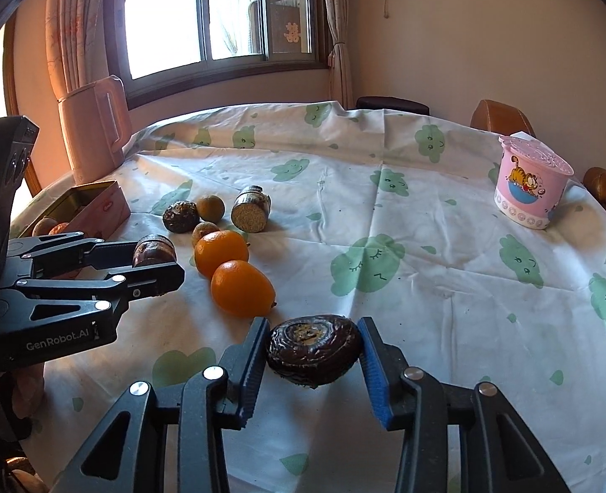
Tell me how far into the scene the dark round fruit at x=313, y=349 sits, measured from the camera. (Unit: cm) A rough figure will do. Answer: Roughly 9 cm.
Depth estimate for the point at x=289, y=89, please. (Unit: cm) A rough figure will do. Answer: 170 cm or so.
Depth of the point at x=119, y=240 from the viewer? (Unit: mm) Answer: About 222 mm.
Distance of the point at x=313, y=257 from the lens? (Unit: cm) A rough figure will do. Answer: I'd say 19 cm.
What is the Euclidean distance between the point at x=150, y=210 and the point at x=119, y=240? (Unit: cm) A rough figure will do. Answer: That's roughly 6 cm.
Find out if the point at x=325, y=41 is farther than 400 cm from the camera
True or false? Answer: false
